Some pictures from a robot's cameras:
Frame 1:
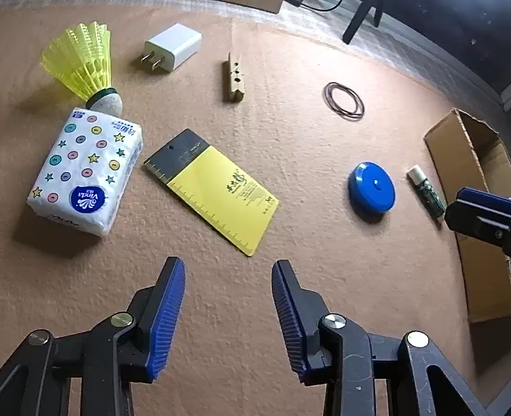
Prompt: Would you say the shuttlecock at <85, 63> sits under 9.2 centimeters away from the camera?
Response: no

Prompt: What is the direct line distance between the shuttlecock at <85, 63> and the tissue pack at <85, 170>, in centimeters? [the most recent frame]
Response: 8.8

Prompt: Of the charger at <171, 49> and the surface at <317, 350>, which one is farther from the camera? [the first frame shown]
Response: charger at <171, 49>

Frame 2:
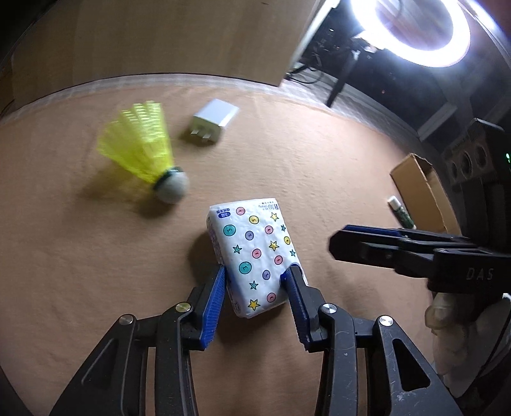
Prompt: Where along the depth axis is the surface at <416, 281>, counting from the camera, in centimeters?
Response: 22.1

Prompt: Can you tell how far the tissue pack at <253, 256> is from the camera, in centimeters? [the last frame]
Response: 12.3

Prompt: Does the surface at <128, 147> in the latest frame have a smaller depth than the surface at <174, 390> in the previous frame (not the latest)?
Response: yes

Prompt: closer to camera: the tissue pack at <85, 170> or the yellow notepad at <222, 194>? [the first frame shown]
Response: tissue pack

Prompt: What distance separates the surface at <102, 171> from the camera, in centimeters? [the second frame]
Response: 13.4

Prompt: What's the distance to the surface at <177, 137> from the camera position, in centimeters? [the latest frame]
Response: 17.7

